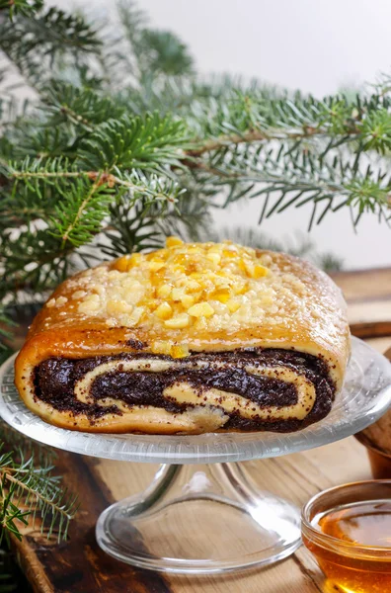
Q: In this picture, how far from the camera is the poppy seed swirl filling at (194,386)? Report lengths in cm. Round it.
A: 54 centimeters
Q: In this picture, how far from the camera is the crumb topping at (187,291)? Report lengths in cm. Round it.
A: 56 centimeters
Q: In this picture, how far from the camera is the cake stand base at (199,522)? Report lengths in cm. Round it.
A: 60 centimeters
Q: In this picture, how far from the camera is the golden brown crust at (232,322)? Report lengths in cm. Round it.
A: 54 centimeters
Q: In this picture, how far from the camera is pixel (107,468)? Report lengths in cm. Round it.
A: 65 centimeters
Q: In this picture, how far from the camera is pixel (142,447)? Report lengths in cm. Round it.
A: 53 centimeters
